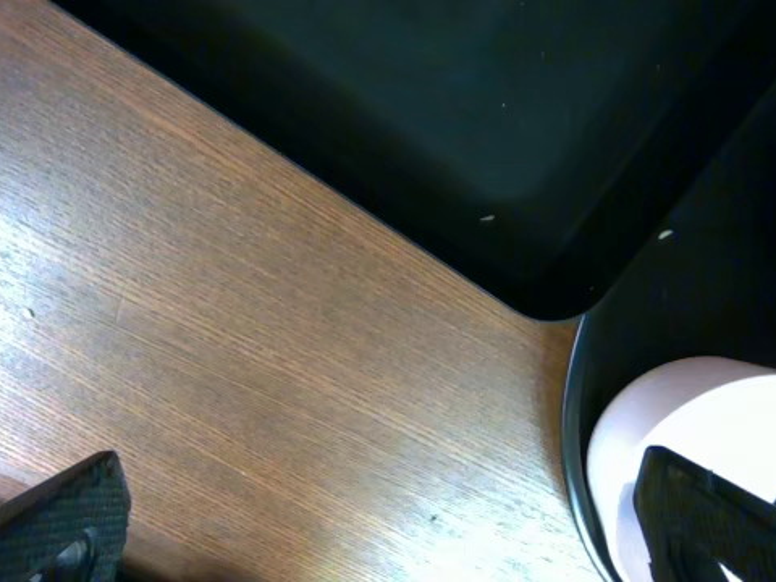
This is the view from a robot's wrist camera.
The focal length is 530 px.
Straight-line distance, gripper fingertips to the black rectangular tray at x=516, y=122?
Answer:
176 mm
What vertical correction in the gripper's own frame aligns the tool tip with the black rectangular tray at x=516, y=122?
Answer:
39 mm up
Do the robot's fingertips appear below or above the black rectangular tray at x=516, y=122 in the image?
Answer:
below
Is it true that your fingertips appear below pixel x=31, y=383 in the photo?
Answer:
yes
